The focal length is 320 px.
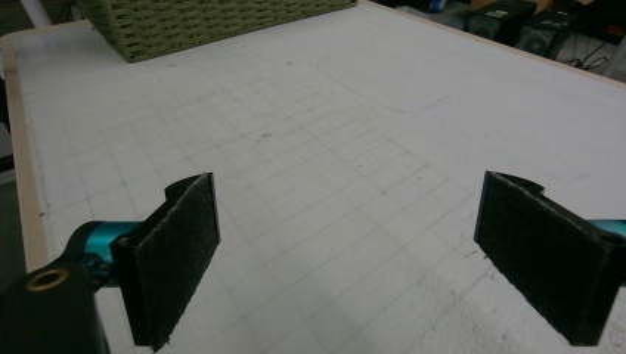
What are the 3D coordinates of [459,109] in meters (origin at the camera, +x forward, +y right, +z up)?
(0.299, 0.138, 0.062)

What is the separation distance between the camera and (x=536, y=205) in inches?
2.98

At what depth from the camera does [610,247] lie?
0.059 metres

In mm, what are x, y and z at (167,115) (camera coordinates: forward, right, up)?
(294, -133, 56)

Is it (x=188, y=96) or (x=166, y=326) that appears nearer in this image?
(x=166, y=326)

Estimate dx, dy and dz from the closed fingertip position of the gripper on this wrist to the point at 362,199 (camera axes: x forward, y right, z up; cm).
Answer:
(10.4, 2.5, -0.9)

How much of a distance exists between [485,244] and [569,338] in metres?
0.033

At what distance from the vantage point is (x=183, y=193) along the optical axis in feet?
0.270

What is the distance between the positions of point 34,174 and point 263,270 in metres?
0.196

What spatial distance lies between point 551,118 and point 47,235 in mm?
399

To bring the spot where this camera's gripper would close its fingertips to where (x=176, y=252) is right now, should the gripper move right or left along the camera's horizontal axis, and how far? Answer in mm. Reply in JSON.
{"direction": "left", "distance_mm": 41}

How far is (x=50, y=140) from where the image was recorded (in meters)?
0.266

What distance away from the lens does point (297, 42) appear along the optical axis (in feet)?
1.384

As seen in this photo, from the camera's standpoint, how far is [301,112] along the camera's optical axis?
295mm

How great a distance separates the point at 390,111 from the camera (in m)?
0.296

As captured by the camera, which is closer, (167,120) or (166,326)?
(166,326)

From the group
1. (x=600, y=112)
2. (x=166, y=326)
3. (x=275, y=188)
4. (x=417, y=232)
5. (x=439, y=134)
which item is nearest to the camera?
(x=166, y=326)

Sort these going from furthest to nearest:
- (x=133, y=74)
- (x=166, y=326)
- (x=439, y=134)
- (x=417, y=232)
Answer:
1. (x=133, y=74)
2. (x=439, y=134)
3. (x=417, y=232)
4. (x=166, y=326)

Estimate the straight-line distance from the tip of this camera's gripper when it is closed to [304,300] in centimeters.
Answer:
7.9

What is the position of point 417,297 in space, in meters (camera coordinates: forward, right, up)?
(0.165, 0.054, -0.063)

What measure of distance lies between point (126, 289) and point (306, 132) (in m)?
0.222

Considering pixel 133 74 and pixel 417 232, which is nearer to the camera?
pixel 417 232

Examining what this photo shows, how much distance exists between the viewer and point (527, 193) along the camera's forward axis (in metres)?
0.079

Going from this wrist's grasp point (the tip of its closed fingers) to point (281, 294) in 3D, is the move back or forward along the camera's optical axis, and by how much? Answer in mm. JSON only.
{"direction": "forward", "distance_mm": 55}

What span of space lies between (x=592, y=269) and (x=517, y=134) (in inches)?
9.71

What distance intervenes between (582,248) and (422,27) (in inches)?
18.79

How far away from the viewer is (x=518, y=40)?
1.446m
